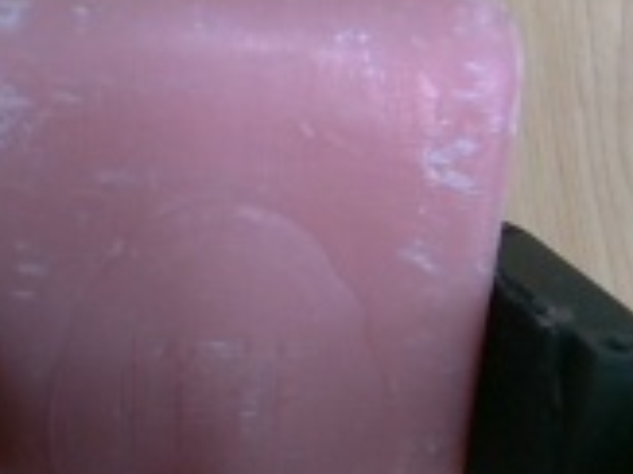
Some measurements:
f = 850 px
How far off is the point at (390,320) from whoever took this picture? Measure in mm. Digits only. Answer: 73
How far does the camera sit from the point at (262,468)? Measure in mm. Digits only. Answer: 75
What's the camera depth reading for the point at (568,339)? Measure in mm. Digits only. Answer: 76
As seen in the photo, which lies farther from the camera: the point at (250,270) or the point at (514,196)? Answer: point at (514,196)
